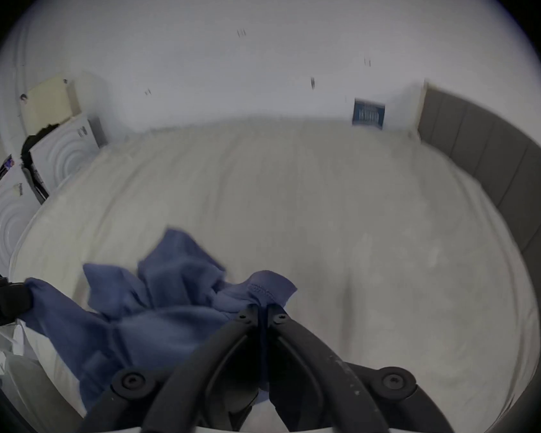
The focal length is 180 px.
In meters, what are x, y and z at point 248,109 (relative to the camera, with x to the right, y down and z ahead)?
(-0.115, -0.581, 0.877)

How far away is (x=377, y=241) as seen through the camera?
0.246 m

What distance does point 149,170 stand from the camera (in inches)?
17.66

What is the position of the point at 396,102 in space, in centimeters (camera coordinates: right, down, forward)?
(66.8, -61.5, 70.0)

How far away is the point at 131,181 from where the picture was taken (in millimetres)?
409

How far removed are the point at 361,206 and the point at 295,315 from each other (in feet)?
0.722

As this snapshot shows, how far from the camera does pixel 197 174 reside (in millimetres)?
401

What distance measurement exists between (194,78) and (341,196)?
1.012 m

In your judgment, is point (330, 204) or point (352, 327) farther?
point (330, 204)

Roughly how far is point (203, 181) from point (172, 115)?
91.2 centimetres

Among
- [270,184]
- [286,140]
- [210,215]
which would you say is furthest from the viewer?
[286,140]

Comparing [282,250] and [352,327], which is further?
[282,250]

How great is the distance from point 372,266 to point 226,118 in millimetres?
1016

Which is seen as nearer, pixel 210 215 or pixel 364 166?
pixel 210 215

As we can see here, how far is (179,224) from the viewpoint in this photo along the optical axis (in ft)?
0.932

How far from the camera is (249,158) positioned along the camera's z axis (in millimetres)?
443

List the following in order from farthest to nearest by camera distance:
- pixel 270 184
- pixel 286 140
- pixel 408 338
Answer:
pixel 286 140 → pixel 270 184 → pixel 408 338

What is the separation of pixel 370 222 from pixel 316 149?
288mm

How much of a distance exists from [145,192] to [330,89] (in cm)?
91.7

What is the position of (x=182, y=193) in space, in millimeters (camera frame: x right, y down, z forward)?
(-179, -49, 346)

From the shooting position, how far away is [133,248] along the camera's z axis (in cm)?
24.9

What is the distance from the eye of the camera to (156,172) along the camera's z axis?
1.415 feet

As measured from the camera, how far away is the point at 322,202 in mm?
309
